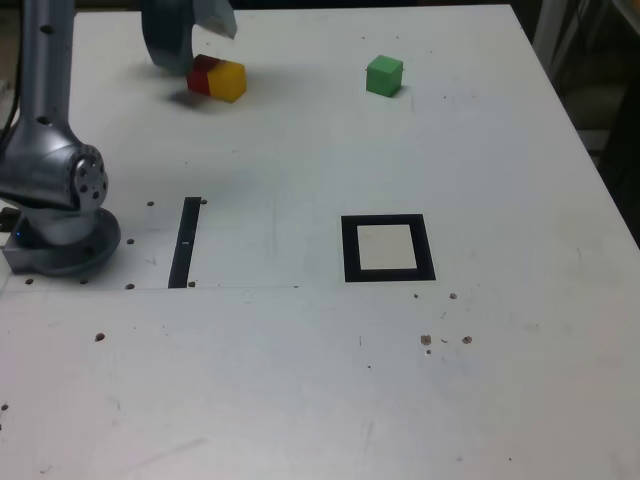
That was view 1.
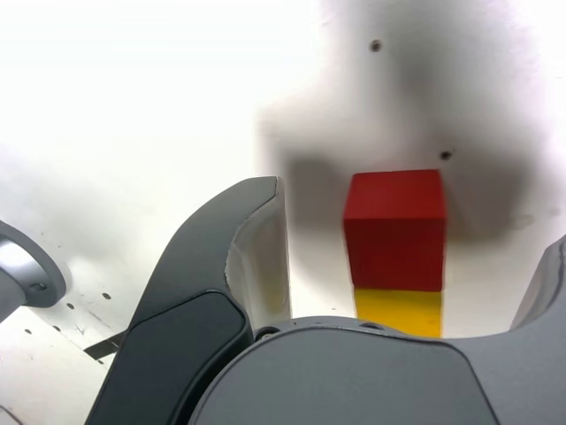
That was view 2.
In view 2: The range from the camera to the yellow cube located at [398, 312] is 16.4 cm.
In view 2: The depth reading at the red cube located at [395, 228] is 14.1 cm.
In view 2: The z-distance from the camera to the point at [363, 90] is 15.2 cm.
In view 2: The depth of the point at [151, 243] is 25.8 cm.
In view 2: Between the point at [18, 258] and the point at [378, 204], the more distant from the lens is the point at [18, 258].
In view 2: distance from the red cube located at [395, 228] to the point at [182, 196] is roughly 13.7 cm
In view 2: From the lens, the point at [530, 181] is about 15.3 cm away.
